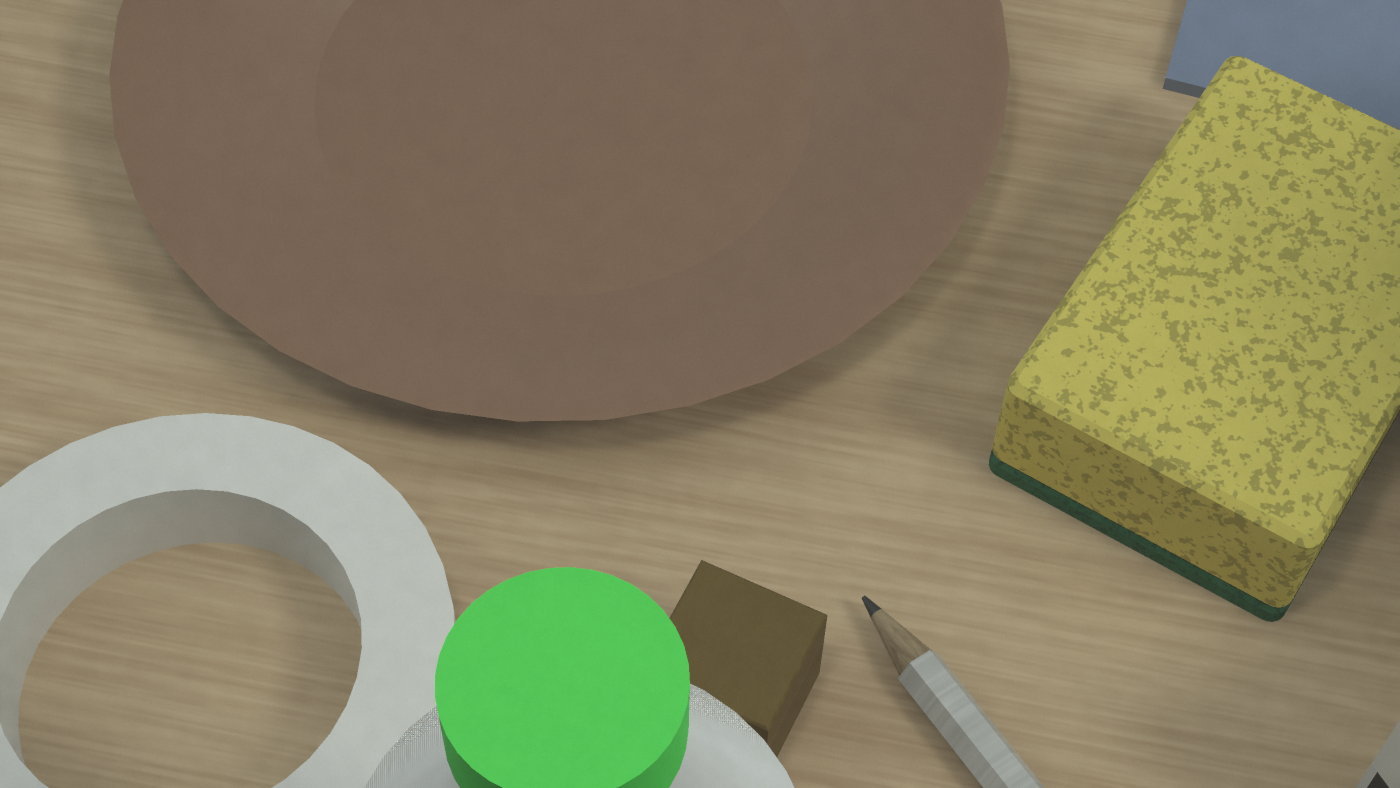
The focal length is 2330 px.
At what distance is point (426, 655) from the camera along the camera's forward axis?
0.481 meters

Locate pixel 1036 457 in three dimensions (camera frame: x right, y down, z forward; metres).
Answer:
(0.075, 0.014, 0.518)

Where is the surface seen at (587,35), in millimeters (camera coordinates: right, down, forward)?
(-29, -92, 597)

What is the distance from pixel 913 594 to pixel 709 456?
5.7 centimetres

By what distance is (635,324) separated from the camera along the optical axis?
1.785 feet

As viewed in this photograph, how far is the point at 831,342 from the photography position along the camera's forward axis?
52.5 cm

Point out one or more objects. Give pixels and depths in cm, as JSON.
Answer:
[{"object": "sponge", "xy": [1226, 344], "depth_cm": 51.0}]

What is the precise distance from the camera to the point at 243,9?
589 mm

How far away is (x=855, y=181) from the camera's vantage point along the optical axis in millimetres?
566

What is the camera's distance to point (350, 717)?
1.554 ft

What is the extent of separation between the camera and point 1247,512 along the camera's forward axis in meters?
0.489

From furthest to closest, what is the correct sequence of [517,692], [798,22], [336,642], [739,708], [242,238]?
[798,22] → [242,238] → [336,642] → [739,708] → [517,692]

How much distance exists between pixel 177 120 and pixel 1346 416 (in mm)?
282

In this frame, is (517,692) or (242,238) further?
(242,238)

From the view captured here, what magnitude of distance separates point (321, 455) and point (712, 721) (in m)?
0.209

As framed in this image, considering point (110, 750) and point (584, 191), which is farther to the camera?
point (584, 191)

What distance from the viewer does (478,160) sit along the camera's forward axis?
22.65 inches
